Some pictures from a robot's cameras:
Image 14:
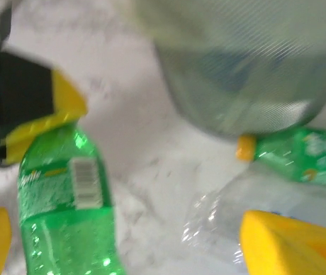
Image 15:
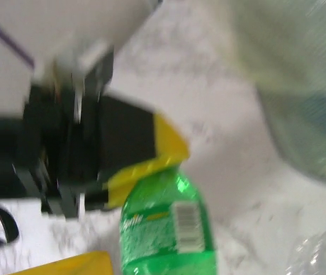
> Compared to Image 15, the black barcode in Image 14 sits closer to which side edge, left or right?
left
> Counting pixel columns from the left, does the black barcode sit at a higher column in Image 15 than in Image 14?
yes
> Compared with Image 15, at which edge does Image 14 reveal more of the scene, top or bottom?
bottom
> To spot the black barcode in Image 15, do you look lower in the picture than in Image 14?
yes
